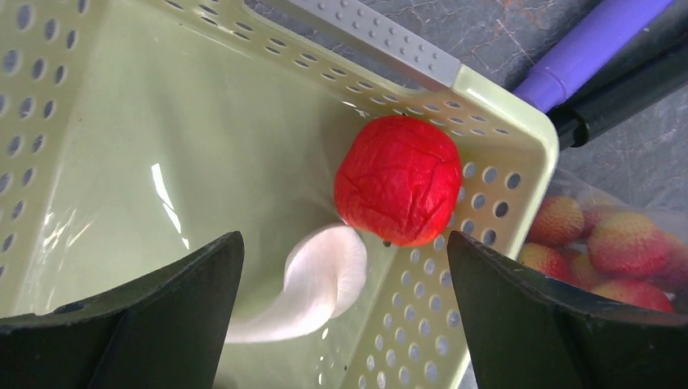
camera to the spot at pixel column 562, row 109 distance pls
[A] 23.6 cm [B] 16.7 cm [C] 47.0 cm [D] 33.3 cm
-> A
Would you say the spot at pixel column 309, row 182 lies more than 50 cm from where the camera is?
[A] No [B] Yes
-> A
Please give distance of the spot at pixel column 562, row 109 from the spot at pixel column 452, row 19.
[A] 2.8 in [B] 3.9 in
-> B
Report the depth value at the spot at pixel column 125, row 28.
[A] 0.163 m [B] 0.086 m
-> A
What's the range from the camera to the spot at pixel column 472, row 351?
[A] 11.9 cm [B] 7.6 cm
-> A
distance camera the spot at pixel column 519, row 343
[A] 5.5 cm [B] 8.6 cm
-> B
